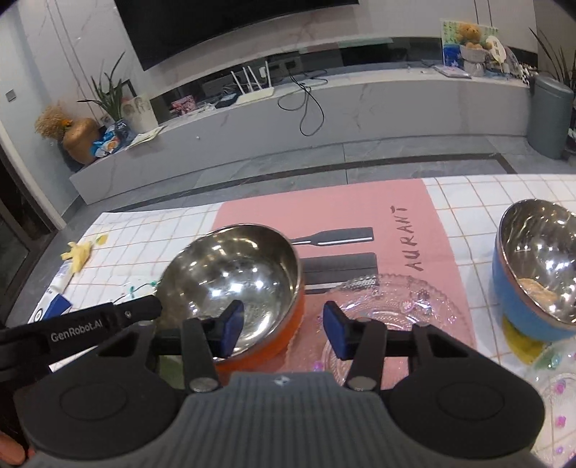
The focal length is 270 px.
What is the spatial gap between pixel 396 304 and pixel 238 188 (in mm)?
1061

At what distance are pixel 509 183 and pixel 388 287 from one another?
0.252 metres

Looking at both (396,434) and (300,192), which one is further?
(300,192)

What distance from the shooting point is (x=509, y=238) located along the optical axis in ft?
0.528

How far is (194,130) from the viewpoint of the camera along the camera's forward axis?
126.1 centimetres

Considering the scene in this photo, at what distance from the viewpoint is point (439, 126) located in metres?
1.045

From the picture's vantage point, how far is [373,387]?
5.4cm

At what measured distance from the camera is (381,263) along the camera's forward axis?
252mm

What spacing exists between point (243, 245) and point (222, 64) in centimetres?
140.0

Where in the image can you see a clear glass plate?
[396, 313]

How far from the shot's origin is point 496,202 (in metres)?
0.258

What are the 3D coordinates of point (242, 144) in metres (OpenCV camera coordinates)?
(-0.206, -0.496, 1.290)

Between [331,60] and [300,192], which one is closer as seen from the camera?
[300,192]

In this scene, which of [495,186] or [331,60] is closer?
[495,186]

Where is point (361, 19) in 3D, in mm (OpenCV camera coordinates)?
(378, -1081, 926)

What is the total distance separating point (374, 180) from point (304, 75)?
69.8cm

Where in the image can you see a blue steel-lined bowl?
(536, 274)

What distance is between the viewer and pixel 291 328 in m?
0.175

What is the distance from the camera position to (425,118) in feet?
3.400
